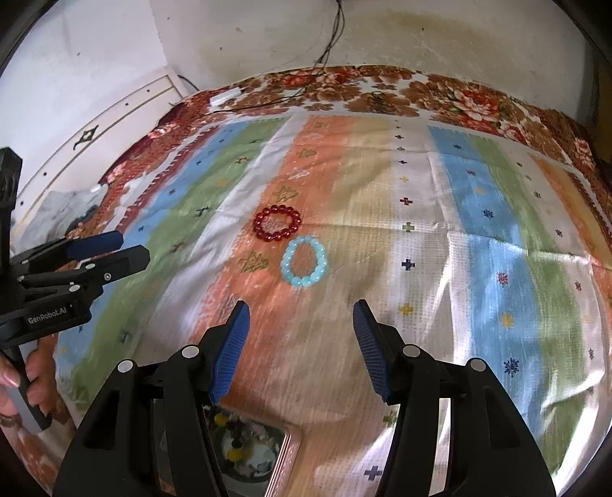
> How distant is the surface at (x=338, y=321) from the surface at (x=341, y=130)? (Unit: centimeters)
about 44.6 cm
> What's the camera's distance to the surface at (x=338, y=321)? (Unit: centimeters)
about 23.4 cm
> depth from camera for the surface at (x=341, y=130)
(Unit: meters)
about 0.498 m
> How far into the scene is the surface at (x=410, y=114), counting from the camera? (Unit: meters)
about 0.540 m
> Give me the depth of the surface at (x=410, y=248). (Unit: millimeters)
about 272 mm
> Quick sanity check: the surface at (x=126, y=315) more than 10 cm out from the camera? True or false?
true
